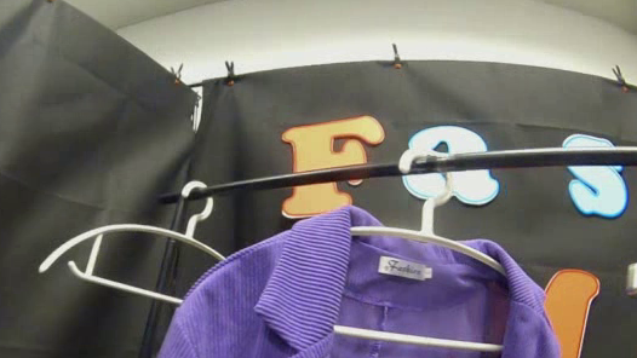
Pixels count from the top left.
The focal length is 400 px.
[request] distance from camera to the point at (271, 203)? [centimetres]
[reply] Maybe 101.8 centimetres.
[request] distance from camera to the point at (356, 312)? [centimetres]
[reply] Maybe 30.0 centimetres.
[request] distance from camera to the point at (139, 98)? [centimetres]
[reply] Maybe 103.0 centimetres.
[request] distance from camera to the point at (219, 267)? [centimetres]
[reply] Maybe 26.5 centimetres.
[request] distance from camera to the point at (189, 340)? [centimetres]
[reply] Maybe 22.3 centimetres.
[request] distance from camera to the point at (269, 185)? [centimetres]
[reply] Maybe 47.0 centimetres.
